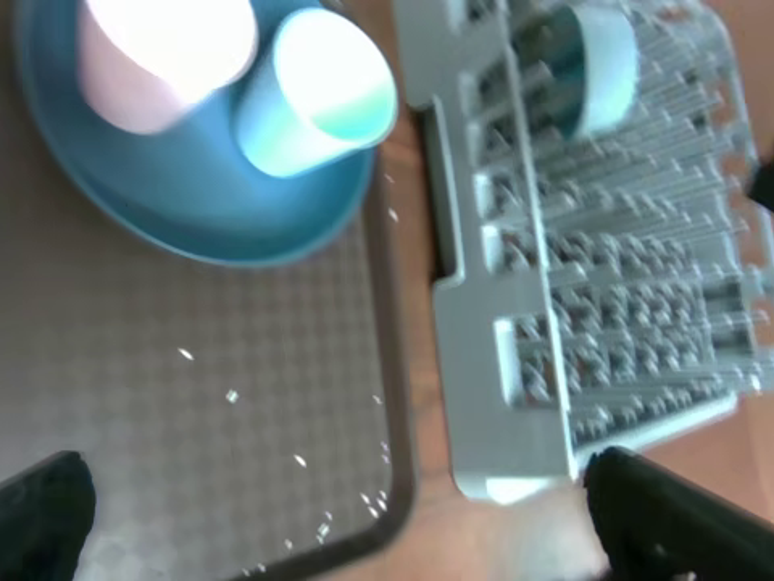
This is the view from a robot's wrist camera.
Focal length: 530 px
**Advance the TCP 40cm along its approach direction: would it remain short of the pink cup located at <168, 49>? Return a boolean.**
false

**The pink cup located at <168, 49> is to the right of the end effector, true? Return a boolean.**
false

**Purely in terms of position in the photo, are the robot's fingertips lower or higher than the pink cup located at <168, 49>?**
lower

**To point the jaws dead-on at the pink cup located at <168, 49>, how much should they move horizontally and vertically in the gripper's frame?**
7.4cm left / 6.7cm up

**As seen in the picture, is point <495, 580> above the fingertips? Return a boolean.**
false

